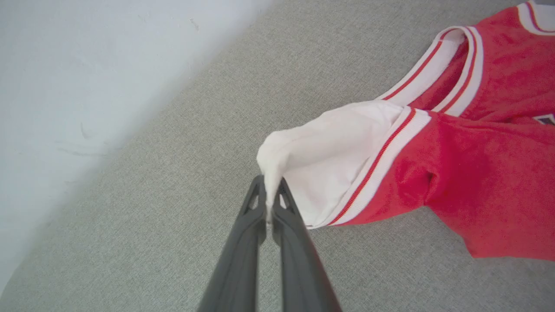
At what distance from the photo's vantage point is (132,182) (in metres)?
0.259

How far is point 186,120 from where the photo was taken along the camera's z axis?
0.275 meters

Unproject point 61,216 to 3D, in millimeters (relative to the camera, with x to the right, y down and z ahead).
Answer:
(-283, 87, 271)

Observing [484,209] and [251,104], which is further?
[251,104]

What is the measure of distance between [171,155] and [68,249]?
0.559ft

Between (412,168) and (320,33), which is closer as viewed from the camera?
(412,168)

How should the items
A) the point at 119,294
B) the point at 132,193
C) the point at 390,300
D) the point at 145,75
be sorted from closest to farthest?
the point at 390,300
the point at 119,294
the point at 132,193
the point at 145,75

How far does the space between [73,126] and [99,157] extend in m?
0.081

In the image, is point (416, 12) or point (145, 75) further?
point (145, 75)

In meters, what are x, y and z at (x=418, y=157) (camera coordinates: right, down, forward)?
(0.103, 0.005, 0.152)

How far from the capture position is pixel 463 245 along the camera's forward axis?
0.538 ft

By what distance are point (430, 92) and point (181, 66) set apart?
1.130ft

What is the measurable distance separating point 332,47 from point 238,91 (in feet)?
0.415

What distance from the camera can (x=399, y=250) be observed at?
17.1 cm

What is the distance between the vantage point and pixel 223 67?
29.7 centimetres

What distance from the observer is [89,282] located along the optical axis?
0.732 ft

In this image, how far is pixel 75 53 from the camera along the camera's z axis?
0.788 feet

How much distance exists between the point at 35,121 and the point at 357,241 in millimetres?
402

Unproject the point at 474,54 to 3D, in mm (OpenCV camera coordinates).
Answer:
(174, -84, 178)

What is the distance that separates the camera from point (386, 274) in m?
0.168

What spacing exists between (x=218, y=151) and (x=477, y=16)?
0.327m

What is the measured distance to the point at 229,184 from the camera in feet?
0.732

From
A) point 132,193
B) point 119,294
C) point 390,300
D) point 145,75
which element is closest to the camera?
point 390,300
